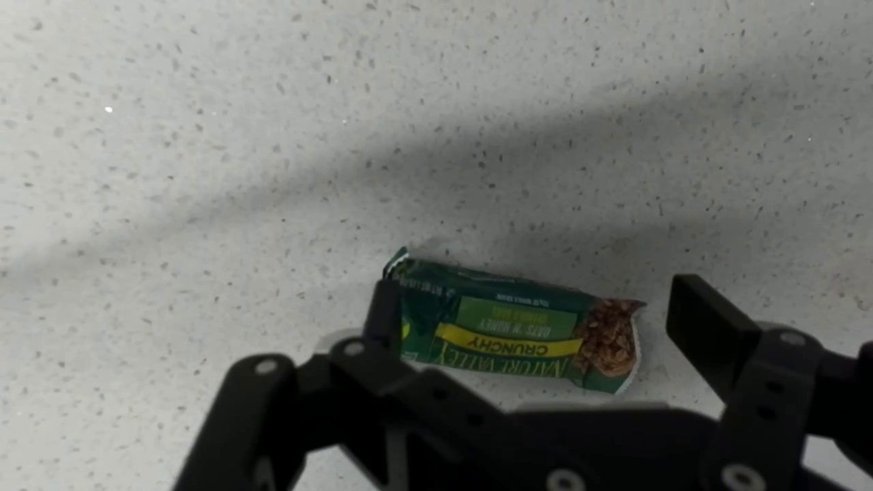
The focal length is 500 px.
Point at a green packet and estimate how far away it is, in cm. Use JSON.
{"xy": [489, 322], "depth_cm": 20.2}
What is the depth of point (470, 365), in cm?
21.1
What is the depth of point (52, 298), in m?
0.195
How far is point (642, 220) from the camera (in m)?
0.227
